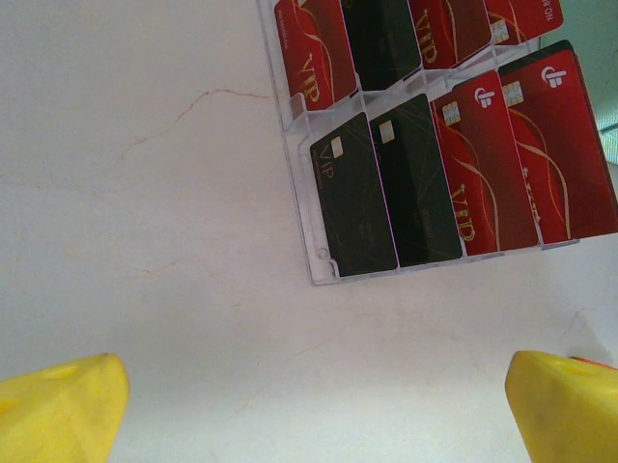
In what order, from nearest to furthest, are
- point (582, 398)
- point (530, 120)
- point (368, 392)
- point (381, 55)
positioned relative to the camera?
1. point (582, 398)
2. point (530, 120)
3. point (381, 55)
4. point (368, 392)

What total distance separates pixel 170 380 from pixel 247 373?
0.041m

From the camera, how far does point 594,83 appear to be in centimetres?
28.3

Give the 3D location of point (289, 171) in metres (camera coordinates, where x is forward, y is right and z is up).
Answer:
(0.239, -0.013, 0.038)

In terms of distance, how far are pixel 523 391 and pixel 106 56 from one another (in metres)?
0.249

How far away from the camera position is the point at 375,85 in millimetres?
211

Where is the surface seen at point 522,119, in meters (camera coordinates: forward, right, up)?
(0.183, 0.104, 0.055)

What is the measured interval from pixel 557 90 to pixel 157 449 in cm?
26.3

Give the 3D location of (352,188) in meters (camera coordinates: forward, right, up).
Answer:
(0.213, 0.024, 0.024)

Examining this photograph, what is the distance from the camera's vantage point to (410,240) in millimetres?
202

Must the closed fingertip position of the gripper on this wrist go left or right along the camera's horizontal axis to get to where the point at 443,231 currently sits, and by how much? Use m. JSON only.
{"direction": "right", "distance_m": 0.065}

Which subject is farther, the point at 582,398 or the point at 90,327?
the point at 90,327

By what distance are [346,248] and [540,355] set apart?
0.144 m

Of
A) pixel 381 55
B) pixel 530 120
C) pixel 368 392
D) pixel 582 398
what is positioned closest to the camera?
pixel 582 398

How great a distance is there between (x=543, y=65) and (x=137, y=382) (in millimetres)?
254

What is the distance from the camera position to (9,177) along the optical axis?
19.0 centimetres

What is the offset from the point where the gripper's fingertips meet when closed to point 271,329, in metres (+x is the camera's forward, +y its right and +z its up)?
(0.128, -0.023, -0.022)

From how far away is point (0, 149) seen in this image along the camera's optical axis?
0.191m

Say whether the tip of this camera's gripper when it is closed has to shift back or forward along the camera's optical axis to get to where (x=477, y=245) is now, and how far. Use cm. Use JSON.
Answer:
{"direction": "forward", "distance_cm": 9.7}

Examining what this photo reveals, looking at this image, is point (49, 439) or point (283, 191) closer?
point (49, 439)

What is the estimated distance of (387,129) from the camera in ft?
0.682

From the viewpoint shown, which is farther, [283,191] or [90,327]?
[283,191]

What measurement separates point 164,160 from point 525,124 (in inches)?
7.51

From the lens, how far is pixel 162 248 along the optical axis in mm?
208

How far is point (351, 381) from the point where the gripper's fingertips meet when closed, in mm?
152

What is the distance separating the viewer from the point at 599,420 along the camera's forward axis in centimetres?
6.4

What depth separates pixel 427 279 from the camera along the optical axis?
260mm
